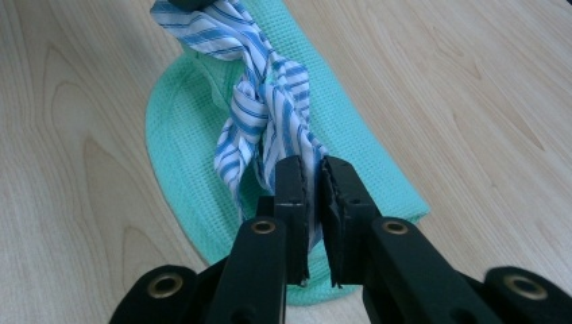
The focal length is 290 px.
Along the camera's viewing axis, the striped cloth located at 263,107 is 9.9 centimeters out.
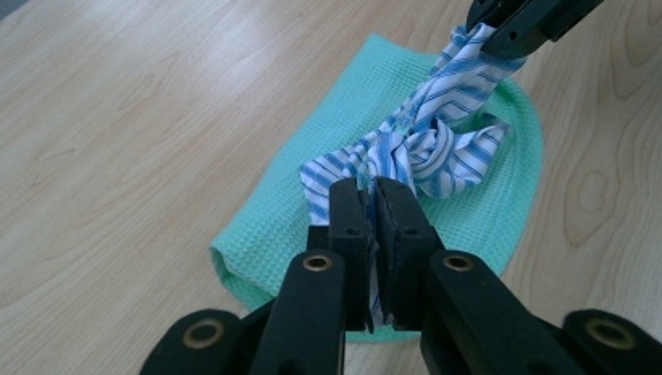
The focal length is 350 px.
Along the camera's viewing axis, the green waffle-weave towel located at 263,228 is 16.3 centimeters out.
